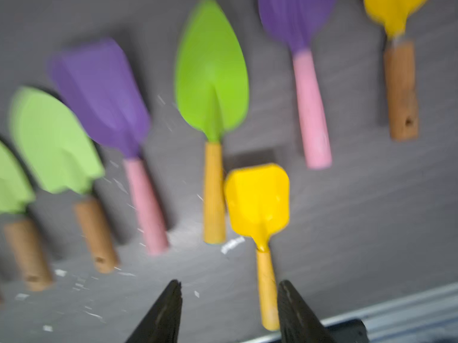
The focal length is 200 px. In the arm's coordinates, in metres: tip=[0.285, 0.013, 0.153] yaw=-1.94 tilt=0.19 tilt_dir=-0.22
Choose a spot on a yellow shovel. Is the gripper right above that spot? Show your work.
Yellow shovel: at (257, 198)
Going straight down, the gripper lands at: (238, 195)
Error right in the image ≈ 0.019 m
Error up in the image ≈ -0.003 m
Image right, in the arm's axes = (cos(yaw), sin(yaw)) = (cos(-1.94), sin(-1.94)) = (-0.361, -0.933)
Image up, in the arm's axes = (-sin(yaw), cos(yaw)) = (0.933, -0.361)
Move = error right × image right + error up × image up = 0.019 × (-0.361, -0.933) + (-0.003) × (0.933, -0.361) = (-0.010, -0.017) m
New position = tip + move = (0.285, 0.013) + (-0.010, -0.017) = (0.275, -0.004) m
Length of the move = √((-0.010)² + (-0.017)²) = 0.01972 m
Lined up (within 0.02 m)? 0.01972 < 0.02, so yes
